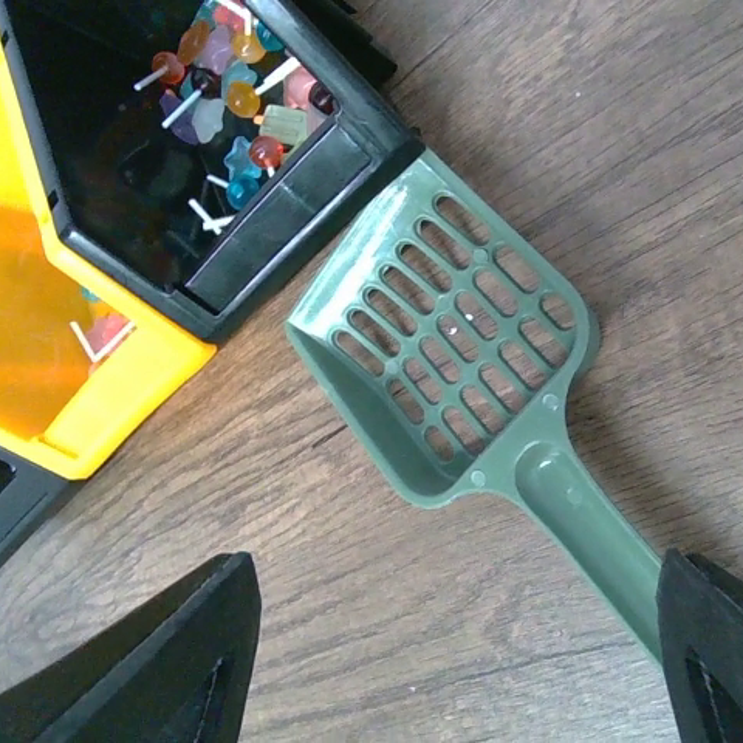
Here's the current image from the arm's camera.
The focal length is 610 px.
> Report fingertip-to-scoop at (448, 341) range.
13.2 cm
